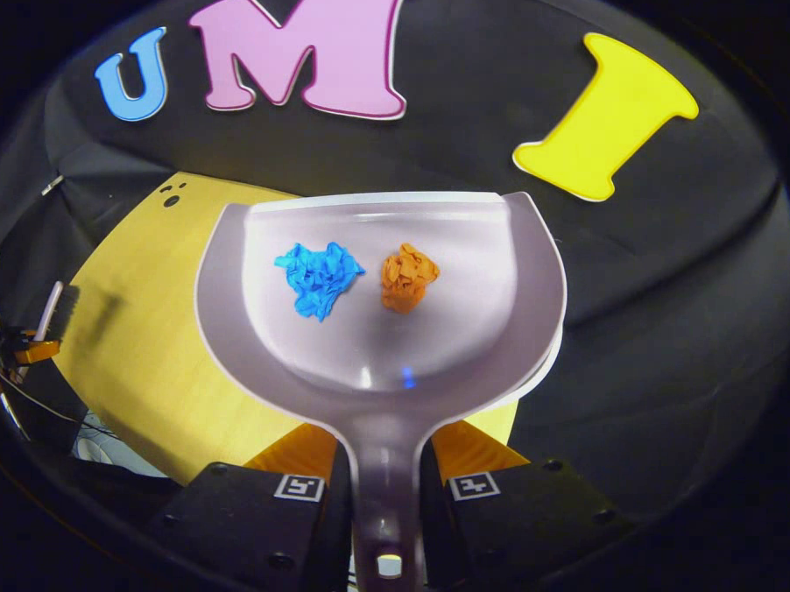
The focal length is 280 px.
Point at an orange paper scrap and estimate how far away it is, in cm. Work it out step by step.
Position in the image: (410, 271)
Opposite edges: (383, 265), (424, 294)
Size in pixels = √((424 − 383)² + (294 − 265)²) = 50 px
Physical size ≈ 2.8 cm
Depth = focal length × physical size / size in pixels = 280 × 2.8 / 50 = 15.7 cm
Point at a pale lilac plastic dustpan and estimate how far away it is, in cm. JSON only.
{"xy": [378, 374], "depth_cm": 13.3}
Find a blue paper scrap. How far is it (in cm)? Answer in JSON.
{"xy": [324, 271], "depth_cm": 15.3}
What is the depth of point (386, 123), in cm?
32.9
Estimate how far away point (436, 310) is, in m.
0.145
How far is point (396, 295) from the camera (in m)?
0.149
